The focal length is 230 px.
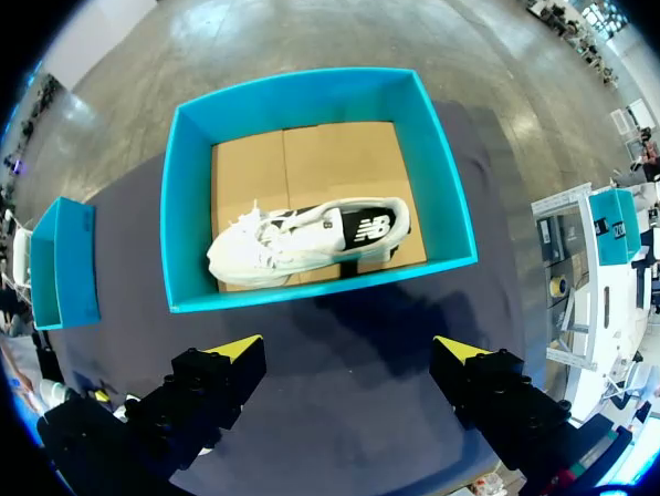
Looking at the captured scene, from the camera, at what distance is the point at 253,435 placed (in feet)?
1.080

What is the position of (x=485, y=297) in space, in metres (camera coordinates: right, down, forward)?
(0.295, 0.093, 0.364)

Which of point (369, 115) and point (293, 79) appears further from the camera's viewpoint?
point (369, 115)

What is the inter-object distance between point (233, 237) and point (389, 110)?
1.114 feet

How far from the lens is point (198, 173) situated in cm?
33.1

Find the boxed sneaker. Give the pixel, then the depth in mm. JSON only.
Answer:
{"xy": [307, 241], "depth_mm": 268}

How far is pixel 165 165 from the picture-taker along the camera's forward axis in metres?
0.242

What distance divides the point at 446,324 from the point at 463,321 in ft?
0.128

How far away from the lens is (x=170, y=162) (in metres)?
0.247

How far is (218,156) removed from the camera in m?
0.382

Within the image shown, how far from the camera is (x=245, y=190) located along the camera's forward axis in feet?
1.237

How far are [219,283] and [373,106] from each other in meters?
0.400

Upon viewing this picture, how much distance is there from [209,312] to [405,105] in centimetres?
48.2

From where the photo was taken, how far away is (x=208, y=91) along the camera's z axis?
1150 millimetres

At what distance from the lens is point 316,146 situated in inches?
15.26

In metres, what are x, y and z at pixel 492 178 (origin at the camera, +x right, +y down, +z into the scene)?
(0.342, -0.152, 0.392)

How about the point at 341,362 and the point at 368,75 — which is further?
the point at 341,362

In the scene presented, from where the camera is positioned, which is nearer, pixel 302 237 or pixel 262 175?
pixel 302 237
